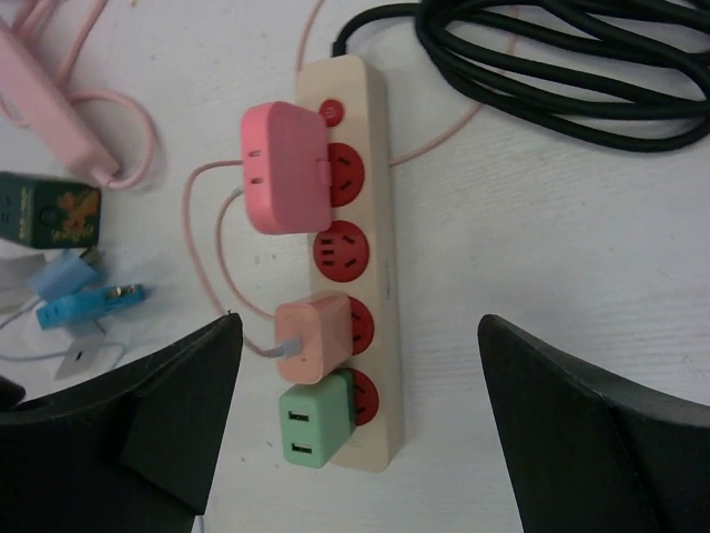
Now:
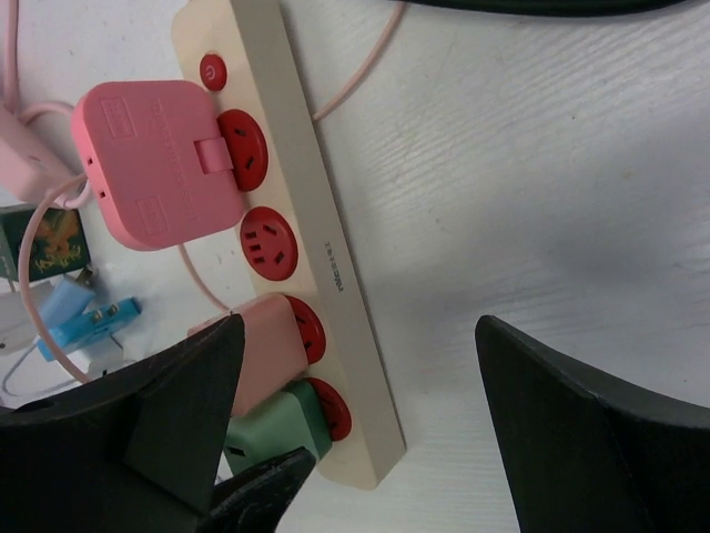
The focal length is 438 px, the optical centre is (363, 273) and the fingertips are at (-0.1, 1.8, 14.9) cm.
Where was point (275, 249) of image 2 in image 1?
[348, 256]
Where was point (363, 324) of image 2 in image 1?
[394, 330]
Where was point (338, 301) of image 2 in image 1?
[386, 307]
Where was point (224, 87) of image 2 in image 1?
[338, 125]
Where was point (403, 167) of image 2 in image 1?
[453, 214]
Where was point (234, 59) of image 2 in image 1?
[354, 109]
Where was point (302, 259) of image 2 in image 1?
[371, 267]
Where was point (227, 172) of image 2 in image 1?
[328, 188]
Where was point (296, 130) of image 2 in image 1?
[382, 170]
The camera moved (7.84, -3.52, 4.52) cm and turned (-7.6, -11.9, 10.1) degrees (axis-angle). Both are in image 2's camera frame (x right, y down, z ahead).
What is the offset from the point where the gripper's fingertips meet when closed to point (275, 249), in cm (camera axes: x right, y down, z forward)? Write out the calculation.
In image 1: (348, 256)
Lens distortion: small
With the camera's turn undone = (348, 256) rotated by (7.6, 11.9, -10.1) degrees = (432, 191)
Shift in x = 432 - 275 = 157 px
Pixels from centre = 432 - 363 = 69 px
Depth = (focal length · move right - pixels from centre · move ahead) / shift = (438 · 7.84 - 69 · 4.52) / 157 = (3433.92 - 311.88) / 157 = 3122.04 / 157 = 19.9 cm
Right of the camera = (x - centre x) · depth / focal length = (275 - 363) · 19.9 / 438 = -4.0 cm
Down from the camera = (y - centre y) · depth / focal length = (249 - 273) · 19.9 / 438 = -1.1 cm
From the fingertips = (right, down, depth) - fingertips = (-4.0, -1.1, 19.9) - (-0.1, 1.8, 14.9) = (-3.9, -2.9, 5.0) cm
Between the fingers? no
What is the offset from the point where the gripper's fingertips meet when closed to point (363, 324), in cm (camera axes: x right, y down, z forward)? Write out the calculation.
In image 1: (394, 330)
Lens distortion: small
With the camera's turn undone = (394, 330) rotated by (7.6, 11.9, -10.1) degrees = (492, 258)
Shift in x = 492 - 363 = 129 px
Pixels from centre = 492 - 363 = 129 px
Depth = (focal length · move right - pixels from centre · move ahead) / shift = (438 · 7.84 - 129 · 4.52) / 129 = (3433.92 - 583.08) / 129 = 2850.84 / 129 = 22.1 cm
Right of the camera = (x - centre x) · depth / focal length = (363 - 363) · 22.1 / 438 = 0.0 cm
Down from the camera = (y - centre y) · depth / focal length = (324 - 273) · 22.1 / 438 = 2.6 cm
From the fingertips = (right, down, depth) - fingertips = (0.0, 2.6, 22.1) - (-0.1, 1.8, 14.9) = (0.1, 0.8, 7.2) cm
Between the fingers? no
